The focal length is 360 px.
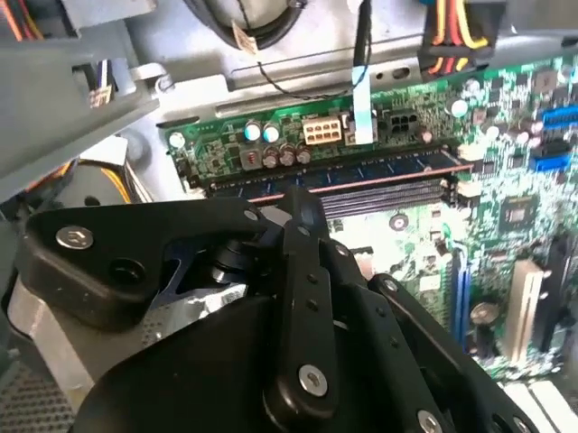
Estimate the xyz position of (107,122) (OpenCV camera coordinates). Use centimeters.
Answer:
(-7.3, -3.8, 14.3)

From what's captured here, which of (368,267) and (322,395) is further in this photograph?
(368,267)

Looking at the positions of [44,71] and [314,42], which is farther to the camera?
[314,42]

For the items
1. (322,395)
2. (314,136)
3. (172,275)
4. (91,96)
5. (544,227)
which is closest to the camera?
(322,395)

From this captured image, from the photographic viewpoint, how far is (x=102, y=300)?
63 mm

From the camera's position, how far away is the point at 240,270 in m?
0.108

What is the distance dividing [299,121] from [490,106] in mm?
101

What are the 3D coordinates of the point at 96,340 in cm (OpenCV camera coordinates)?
(-3.5, 2.3, 6.4)

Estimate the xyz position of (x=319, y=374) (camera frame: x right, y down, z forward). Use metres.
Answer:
(0.006, 0.029, 0.064)

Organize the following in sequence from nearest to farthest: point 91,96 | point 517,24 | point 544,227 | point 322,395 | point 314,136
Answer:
point 322,395
point 517,24
point 91,96
point 314,136
point 544,227

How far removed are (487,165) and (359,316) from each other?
0.514 feet

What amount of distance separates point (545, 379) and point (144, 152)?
34.6 cm

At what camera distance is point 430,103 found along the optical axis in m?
0.186

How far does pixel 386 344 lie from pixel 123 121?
0.132 meters

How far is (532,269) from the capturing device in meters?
0.224

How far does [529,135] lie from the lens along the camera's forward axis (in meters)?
0.184

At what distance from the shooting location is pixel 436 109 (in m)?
0.188

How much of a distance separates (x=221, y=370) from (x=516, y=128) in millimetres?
198

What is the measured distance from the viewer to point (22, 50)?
0.348ft

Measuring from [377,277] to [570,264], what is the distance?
0.642 feet

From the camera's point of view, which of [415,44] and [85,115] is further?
[415,44]

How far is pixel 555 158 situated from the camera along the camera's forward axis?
0.631 feet

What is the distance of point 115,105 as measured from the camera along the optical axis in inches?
6.05
